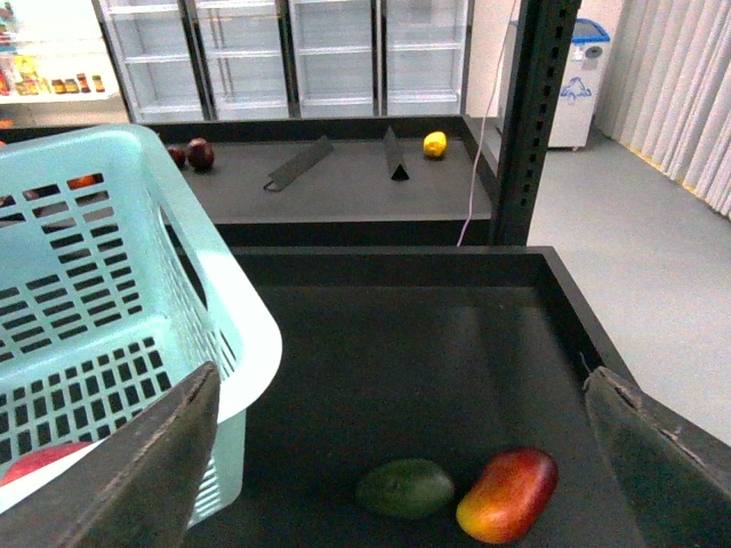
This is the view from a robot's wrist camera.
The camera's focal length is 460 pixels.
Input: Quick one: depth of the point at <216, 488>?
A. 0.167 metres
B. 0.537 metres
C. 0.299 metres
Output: C.
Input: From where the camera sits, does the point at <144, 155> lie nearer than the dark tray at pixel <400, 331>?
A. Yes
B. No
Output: A.
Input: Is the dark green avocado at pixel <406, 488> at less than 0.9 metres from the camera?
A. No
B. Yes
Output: B.
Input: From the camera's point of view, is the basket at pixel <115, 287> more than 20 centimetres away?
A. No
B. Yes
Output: B.
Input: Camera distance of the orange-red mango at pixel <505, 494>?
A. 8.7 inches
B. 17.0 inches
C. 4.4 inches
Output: B.
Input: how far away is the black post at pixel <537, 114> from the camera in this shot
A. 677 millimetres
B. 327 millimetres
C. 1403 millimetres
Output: A.
